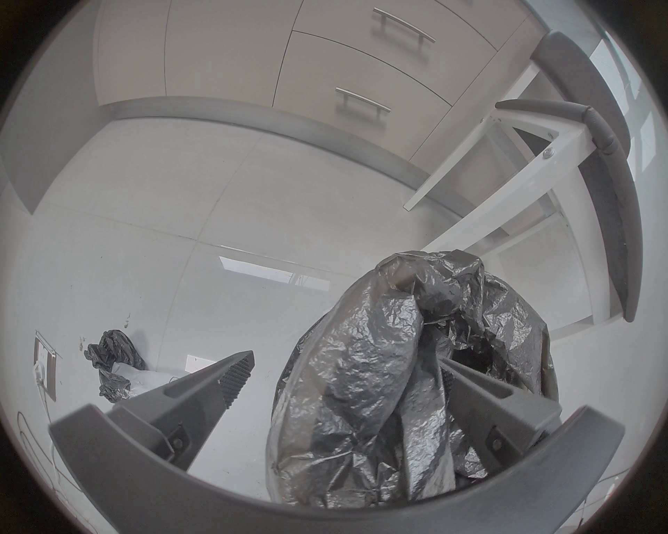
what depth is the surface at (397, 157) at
20.6 inches
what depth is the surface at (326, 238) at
15.9 inches
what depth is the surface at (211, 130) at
16.7 inches
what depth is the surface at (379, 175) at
24.3 inches
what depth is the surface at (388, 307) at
2.9 inches
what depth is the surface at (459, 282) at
3.4 inches
